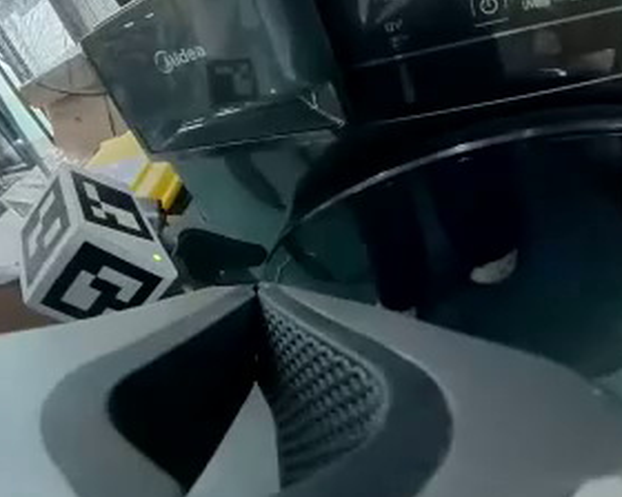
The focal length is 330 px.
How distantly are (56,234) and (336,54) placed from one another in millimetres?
192

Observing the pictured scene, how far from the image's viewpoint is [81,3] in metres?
1.109

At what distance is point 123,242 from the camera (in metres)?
0.173

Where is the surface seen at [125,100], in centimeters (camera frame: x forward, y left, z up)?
(22.6, 15.0, 11.2)

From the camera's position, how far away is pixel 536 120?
0.173 meters

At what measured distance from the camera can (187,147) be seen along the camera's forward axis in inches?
10.07

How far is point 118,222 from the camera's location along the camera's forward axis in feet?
0.609

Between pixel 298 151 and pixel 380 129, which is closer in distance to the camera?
pixel 380 129

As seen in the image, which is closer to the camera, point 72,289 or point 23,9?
point 72,289

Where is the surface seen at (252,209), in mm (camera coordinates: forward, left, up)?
(319, 56, 36)

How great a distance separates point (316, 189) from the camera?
10.54 inches

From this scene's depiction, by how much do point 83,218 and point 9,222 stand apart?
2.768 m

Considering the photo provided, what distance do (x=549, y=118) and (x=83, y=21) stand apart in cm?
197.4

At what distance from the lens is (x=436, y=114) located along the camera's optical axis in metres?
0.195

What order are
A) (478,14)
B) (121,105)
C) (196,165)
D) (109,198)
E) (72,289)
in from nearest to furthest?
(478,14) → (72,289) → (109,198) → (121,105) → (196,165)

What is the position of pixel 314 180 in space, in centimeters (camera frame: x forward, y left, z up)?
(26.3, -0.3, 5.2)

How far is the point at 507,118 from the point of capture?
0.182 metres

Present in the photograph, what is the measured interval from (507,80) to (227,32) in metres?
0.171

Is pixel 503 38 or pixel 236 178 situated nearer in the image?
pixel 503 38

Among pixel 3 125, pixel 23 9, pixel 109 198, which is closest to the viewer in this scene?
pixel 109 198

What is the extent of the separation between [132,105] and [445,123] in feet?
0.776

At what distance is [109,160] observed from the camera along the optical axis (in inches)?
28.65

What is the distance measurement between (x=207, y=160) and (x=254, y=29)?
13.7 centimetres
